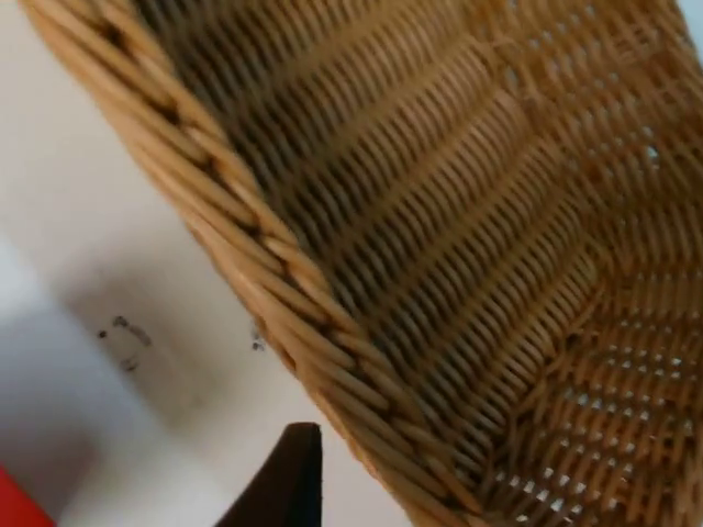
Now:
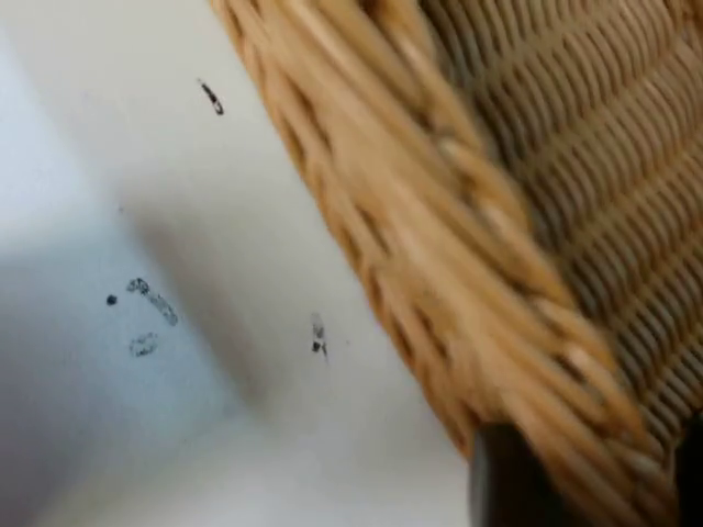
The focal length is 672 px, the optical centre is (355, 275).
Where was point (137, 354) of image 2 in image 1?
[127, 369]
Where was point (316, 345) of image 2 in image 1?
[256, 345]
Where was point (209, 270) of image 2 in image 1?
[170, 302]
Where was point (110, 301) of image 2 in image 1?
[101, 335]
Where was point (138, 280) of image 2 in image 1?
[120, 317]
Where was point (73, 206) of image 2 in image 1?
[67, 272]
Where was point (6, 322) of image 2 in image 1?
[33, 361]
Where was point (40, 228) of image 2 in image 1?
[47, 292]
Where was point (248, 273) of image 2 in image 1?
[199, 300]
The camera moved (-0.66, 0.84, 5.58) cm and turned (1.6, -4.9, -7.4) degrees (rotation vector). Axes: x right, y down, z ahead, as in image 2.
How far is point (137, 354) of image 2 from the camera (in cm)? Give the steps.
Match in image 1: (127, 369)
Lens distortion: small
Without the rotation = (127, 369) rotated by (-1.6, 4.9, 7.4) degrees = (178, 360)
Shift in x = 178 - 137 = 41 px
Pixels from centre = 178 - 355 = -177 px
Depth = (focal length * move right - pixels from centre * move ahead) / shift = (672 * (-0.66) - (-177) * 5.58) / 41 = (-443.52 - (-987.66)) / 41 = 544.14 / 41 = 13.3 cm
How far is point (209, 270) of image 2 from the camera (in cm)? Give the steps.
Match in image 1: (170, 302)
Lens distortion: small
Without the rotation = (170, 302) rotated by (-1.6, 4.9, 7.4) degrees = (227, 300)
Shift in y = 300 - 270 = 30 px
Pixels from centre = 300 - 275 = 25 px
Depth = (focal length * move down - pixels from centre * move ahead) / shift = (672 * 0.84 - 25 * 5.58) / 30 = (564.48 - 139.5) / 30 = 424.98 / 30 = 14.2 cm
